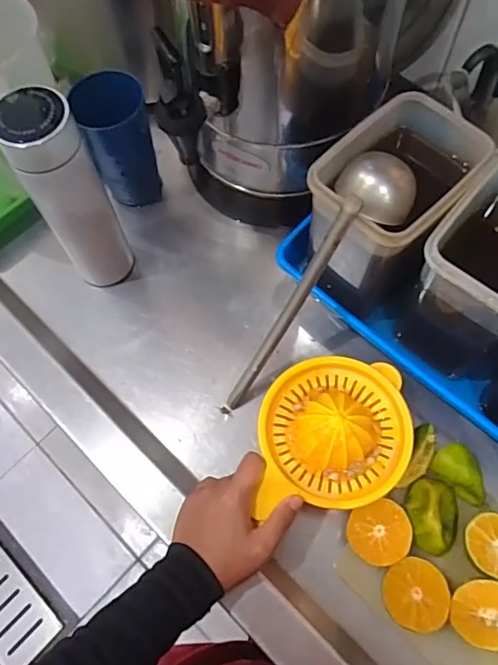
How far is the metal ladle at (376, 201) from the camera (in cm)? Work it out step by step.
Edge pixels: (359, 155), (230, 413)
Real size ≈ 25.9 cm
Apparent size = √((359 − 230)² + (413 − 155)²) = 288 px
Focal length ≈ 520 px
Distance from the camera = focal length × real size ÷ apparent size = 520 × 25.9 ÷ 288 = 46.8 cm
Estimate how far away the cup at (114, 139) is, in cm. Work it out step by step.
Edge pixels: (99, 71), (133, 207)
Real size ≈ 15.5 cm
Apparent size = √((133 − 99)² + (207 − 71)²) = 140 px
Distance from the camera = focal length × real size ÷ apparent size = 520 × 15.5 ÷ 140 = 57.6 cm
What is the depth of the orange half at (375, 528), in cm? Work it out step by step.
Edge pixels: (382, 498), (382, 567)
Real size ≈ 6.2 cm
Apparent size = 567 − 498 = 69 px
Distance from the camera = focal length × real size ÷ apparent size = 520 × 6.2 ÷ 69 = 46.7 cm
